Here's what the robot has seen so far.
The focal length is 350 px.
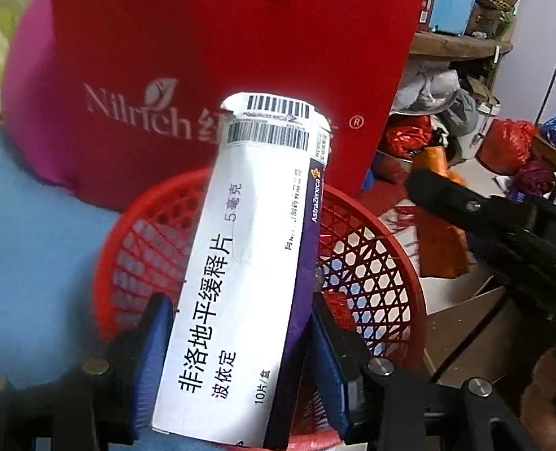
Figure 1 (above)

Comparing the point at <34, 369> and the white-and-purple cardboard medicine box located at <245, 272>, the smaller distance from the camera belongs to the white-and-purple cardboard medicine box located at <245, 272>.
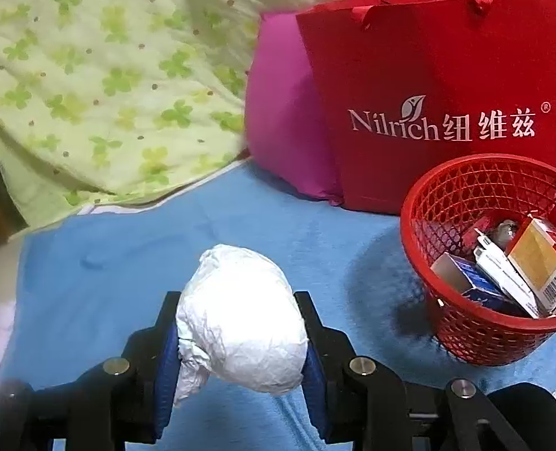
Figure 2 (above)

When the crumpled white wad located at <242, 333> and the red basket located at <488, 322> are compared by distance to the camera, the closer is the crumpled white wad.
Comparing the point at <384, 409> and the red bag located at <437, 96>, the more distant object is the red bag located at <437, 96>.
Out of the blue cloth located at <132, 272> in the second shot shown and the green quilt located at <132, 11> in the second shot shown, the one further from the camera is the green quilt.
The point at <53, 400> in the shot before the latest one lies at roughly 6.1cm from the camera.
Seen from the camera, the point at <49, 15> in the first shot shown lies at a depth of 35.6cm.
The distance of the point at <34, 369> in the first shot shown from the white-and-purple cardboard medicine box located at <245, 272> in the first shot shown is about 29.5cm.
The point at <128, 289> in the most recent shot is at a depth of 59.7cm.
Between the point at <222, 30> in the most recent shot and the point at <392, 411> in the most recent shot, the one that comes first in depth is the point at <392, 411> in the most recent shot.
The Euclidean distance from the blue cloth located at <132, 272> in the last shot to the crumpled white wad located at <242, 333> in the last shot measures 61.8cm.
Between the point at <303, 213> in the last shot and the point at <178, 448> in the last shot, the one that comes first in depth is the point at <178, 448> in the last shot.
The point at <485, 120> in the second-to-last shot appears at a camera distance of 149.4cm.
